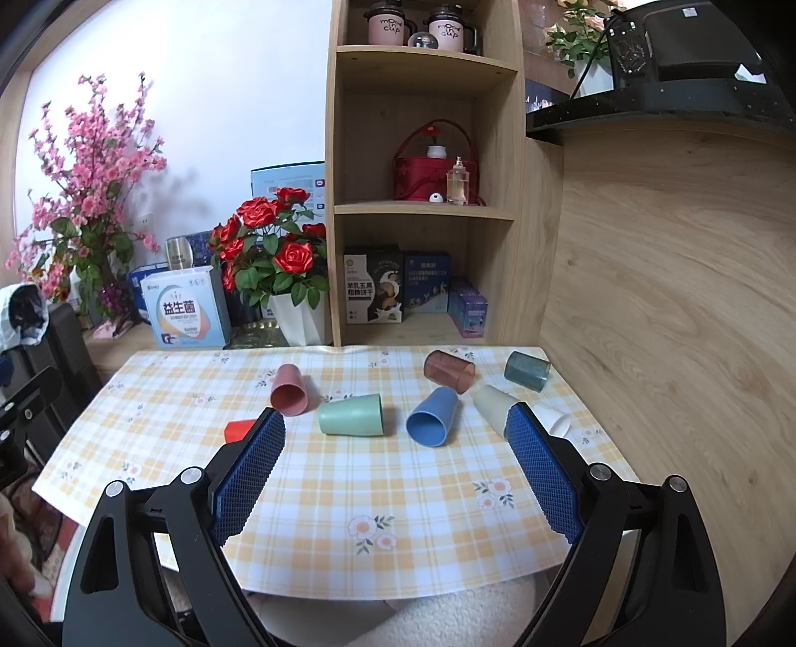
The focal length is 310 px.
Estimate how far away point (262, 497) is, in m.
0.377
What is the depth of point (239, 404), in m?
0.564
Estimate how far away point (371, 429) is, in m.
0.481
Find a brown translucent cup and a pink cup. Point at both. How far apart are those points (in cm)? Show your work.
Brown translucent cup: pixel (449, 371), depth ~ 60.7 cm
Pink cup: pixel (290, 389), depth ~ 57.9 cm
Gap in the image plane ~ 31.8 cm
Depth gap = 60.7 - 57.9 = 2.8 cm
Straight-line distance = sqrt(gap in the image plane**2 + depth gap**2) = sqrt(31.8**2 + 2.8**2) = 31.9 cm
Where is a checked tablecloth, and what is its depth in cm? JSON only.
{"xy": [398, 498], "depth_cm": 39.6}
